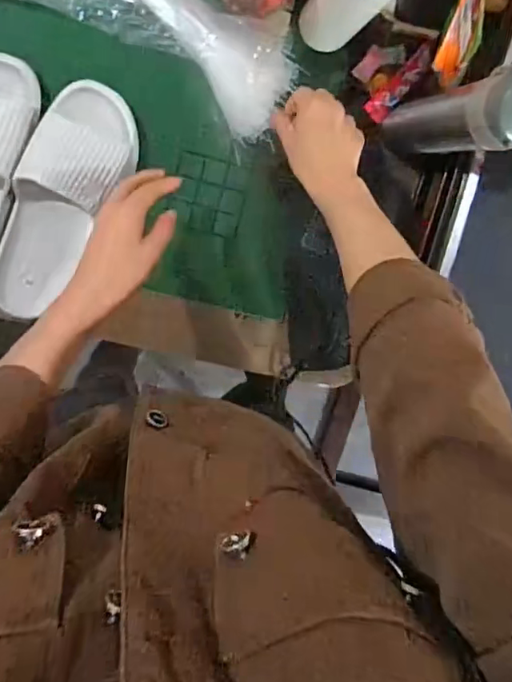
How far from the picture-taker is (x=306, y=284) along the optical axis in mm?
664

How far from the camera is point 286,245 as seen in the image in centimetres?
65.6

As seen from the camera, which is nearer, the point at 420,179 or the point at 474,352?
the point at 474,352

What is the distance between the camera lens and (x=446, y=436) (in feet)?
1.005

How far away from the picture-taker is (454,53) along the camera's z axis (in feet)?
1.527

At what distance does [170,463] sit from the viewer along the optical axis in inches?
14.65

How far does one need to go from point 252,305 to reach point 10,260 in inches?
11.10

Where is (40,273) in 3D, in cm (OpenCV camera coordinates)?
(-24.4, -7.9, 61.5)

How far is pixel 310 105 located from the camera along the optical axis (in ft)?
1.636

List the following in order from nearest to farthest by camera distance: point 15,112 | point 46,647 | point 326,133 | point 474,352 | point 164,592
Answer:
1. point 46,647
2. point 164,592
3. point 474,352
4. point 326,133
5. point 15,112

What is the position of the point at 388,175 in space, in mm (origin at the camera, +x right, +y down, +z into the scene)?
(169, -212, 659)

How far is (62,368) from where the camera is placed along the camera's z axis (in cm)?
41.4

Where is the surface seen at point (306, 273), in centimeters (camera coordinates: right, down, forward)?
(6.2, -8.7, 66.1)

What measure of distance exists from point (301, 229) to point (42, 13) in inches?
15.03

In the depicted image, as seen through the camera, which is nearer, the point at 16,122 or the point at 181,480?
the point at 181,480

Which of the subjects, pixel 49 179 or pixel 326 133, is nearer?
pixel 326 133

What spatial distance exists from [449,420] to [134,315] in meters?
0.453

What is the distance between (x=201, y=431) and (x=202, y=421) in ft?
0.069

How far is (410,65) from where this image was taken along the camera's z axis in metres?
0.607

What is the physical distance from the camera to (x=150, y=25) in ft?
1.841

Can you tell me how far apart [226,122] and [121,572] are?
48.0cm

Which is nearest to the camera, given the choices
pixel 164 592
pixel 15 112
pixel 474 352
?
pixel 164 592

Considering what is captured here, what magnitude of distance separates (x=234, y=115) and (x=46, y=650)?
525mm
